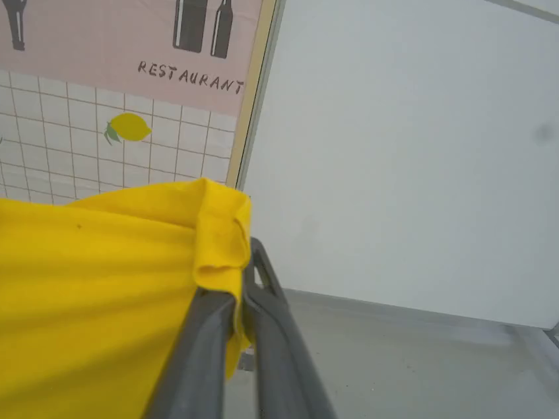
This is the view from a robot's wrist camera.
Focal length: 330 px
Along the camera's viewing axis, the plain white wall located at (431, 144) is 85.5 centimeters out.
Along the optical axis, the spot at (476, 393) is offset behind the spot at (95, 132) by 45.6 centimeters.
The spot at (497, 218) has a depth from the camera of 99.1 centimeters.
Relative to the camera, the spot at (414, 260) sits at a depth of 103.4 centimeters.
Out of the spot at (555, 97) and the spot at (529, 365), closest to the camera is the spot at (555, 97).
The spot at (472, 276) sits 109.2 centimeters from the camera.
